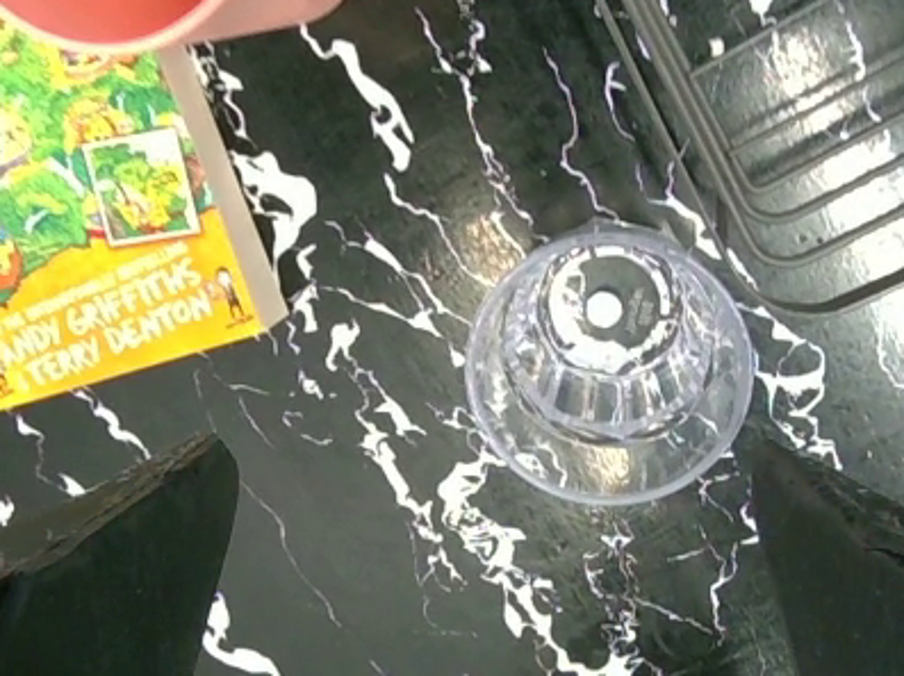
<question>Moving sideways at a steady speed, the orange-green booklet located at (x=62, y=183) would exit the picture quickest by heading which way, left or right?</question>
<answer>left</answer>
<question>To centre the orange-green booklet located at (x=62, y=183), which direction would be counterproductive to pan, left or right?</question>
<answer>right</answer>
